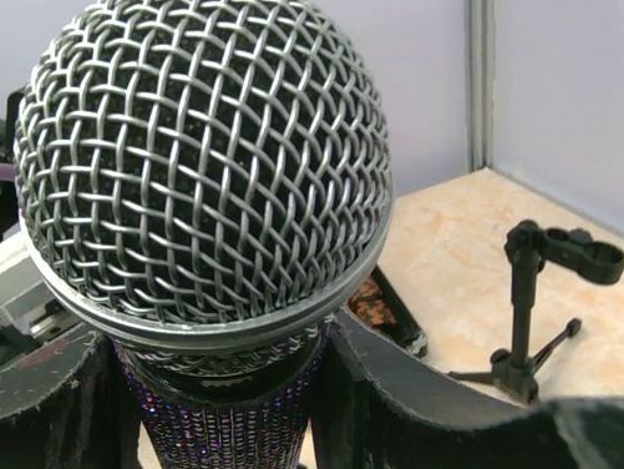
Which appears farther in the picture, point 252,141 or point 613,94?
point 613,94

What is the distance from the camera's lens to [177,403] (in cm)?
9.6

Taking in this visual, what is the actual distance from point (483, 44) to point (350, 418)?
888mm

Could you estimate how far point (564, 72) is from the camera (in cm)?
76.6

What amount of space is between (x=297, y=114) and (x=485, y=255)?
27.97 inches

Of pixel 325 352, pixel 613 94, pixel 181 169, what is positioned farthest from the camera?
pixel 613 94

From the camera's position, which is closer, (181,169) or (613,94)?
(181,169)

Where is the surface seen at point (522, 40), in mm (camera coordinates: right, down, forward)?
(303, -282, 816)

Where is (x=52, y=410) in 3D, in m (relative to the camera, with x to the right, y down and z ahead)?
(-0.033, 0.022, 0.065)

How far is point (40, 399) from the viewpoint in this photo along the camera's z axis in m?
0.067

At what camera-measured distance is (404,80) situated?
0.877m

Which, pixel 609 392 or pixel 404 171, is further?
pixel 404 171

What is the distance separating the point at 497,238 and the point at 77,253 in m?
0.757

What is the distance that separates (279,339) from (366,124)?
3.3 centimetres

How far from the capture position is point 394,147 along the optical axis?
36.47 inches

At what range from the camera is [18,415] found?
0.188 ft

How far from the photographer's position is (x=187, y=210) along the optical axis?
6.6 cm

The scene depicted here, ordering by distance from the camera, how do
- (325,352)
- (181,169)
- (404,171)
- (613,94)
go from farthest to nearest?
1. (404,171)
2. (613,94)
3. (325,352)
4. (181,169)

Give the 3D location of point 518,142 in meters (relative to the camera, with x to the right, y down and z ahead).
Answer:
(0.324, -0.146, 0.897)

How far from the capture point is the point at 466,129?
3.166 feet

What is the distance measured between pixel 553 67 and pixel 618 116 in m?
0.115

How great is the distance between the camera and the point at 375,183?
81mm

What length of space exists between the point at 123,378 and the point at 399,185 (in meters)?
0.886
